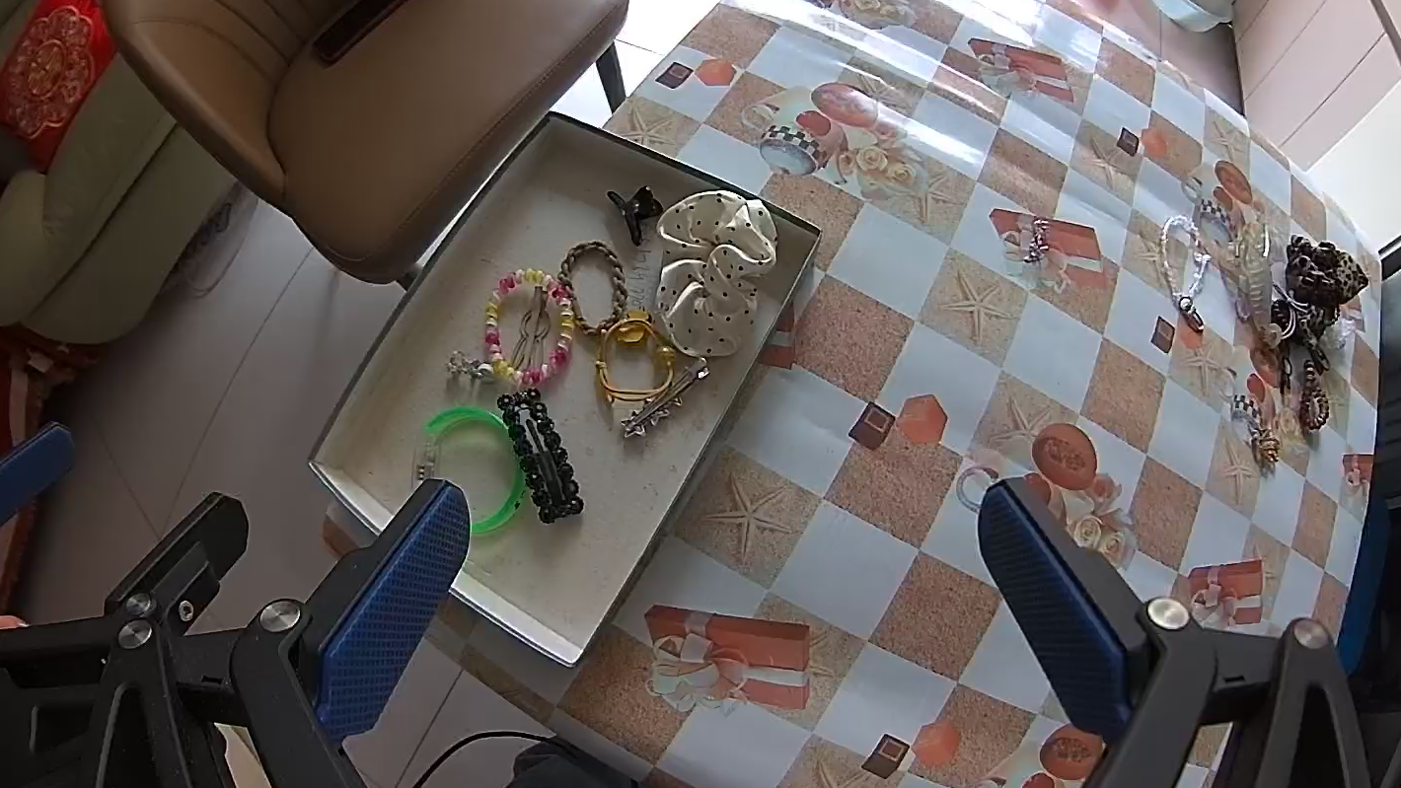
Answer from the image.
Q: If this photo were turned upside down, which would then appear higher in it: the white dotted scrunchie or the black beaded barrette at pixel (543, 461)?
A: the black beaded barrette
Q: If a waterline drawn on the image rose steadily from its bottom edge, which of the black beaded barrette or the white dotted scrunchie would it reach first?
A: the black beaded barrette
